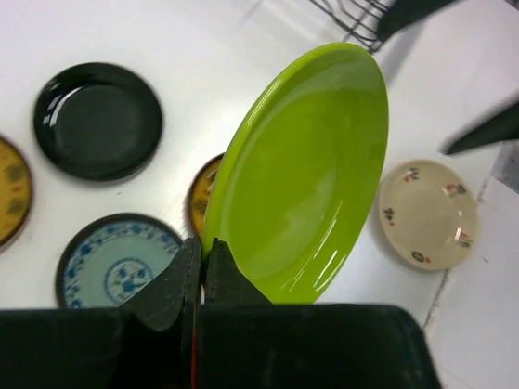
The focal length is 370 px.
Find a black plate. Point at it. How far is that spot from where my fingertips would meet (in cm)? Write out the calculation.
Where the fingertips would meet: at (208, 250), depth ≈ 14.9 cm
Black plate: at (97, 111), depth ≈ 43.8 cm
Ahead = object depth − fingertip depth = 43.8 − 14.9 = 28.9 cm
Right of the fingertips ≈ -14.8 cm
Down from the fingertips ≈ -13.1 cm
Straight-line distance = √(ahead² + right² + down²) = √(28.9² + (-14.8)² + (-13.1)²) = 35.0 cm
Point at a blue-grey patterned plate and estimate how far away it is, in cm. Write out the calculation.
Location: (115, 255)
Opposite edges: (58, 303), (158, 220)
Size in pixels = √((158 − 58)² + (303 − 220)²) = 130 px
True size ≈ 13.6 cm
Depth = focal length × true size / size in pixels = 370 × 13.6 / 130 = 38.7 cm
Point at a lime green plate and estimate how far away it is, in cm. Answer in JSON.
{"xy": [299, 172], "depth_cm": 19.7}
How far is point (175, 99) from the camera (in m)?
0.468
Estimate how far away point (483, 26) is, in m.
0.595
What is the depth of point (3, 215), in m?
0.398
